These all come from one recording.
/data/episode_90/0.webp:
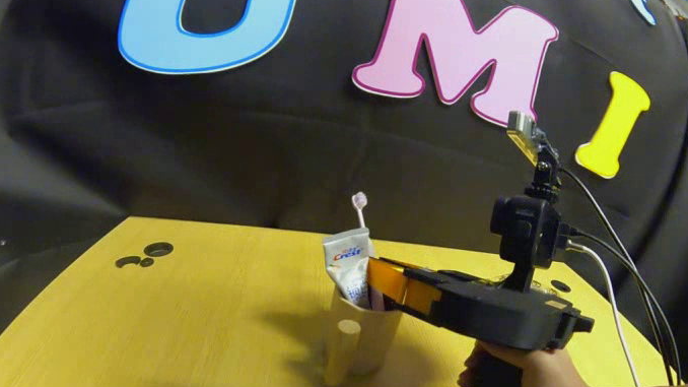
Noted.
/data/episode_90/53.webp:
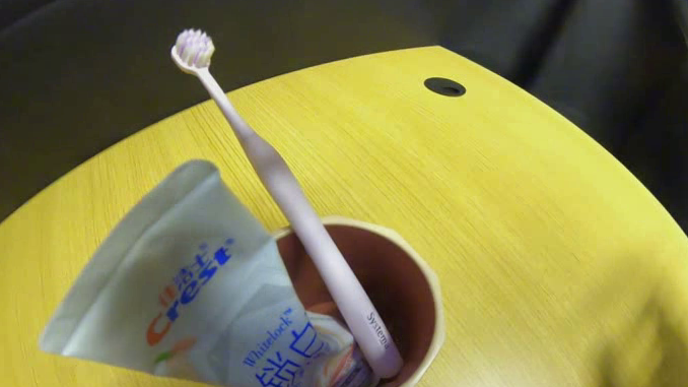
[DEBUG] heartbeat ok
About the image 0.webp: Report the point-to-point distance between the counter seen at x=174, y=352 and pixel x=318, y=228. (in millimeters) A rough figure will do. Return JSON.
{"result_mm": 394}
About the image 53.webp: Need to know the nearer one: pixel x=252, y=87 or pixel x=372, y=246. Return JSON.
{"result": "pixel x=372, y=246"}
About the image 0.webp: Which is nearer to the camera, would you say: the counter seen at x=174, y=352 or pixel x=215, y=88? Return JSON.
{"result": "counter seen at x=174, y=352"}
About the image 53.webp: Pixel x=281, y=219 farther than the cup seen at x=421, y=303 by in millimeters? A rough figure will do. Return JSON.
{"result_mm": 136}
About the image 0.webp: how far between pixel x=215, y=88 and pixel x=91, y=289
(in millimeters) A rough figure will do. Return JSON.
{"result_mm": 394}
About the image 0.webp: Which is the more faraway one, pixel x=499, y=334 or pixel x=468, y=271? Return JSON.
{"result": "pixel x=468, y=271"}
